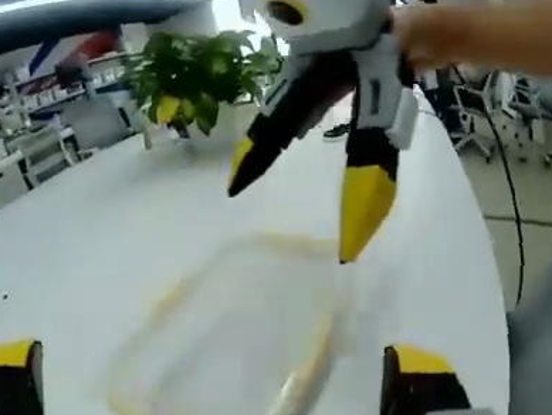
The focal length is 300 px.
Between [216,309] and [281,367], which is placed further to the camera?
[216,309]

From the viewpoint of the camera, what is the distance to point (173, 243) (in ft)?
1.280

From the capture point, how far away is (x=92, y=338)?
24.2 centimetres

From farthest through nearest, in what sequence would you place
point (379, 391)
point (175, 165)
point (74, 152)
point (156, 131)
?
point (74, 152) → point (156, 131) → point (175, 165) → point (379, 391)

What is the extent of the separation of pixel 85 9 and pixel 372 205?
6231 millimetres

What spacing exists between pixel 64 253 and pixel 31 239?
156 mm

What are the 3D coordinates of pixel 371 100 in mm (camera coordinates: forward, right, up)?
(156, 56, 59)

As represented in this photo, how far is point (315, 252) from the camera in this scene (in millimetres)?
342

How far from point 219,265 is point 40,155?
2.930m

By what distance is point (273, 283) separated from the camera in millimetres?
304

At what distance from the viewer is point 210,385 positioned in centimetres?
20.2

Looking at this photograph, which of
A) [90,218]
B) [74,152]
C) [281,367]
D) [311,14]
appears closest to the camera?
[311,14]

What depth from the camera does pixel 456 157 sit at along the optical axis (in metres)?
0.534

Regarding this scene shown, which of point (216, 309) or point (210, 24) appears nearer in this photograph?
point (216, 309)

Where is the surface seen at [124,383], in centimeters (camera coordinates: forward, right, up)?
(20.0, -12.2, -15.3)

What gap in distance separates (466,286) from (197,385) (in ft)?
0.888

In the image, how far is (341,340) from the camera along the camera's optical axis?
9.15 inches

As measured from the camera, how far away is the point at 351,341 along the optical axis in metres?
0.230

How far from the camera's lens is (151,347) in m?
0.236

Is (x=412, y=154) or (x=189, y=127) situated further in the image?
(x=189, y=127)

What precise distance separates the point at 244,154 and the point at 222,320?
154mm

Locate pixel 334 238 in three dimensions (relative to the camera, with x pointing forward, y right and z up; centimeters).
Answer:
(36.1, 7.2, -3.7)
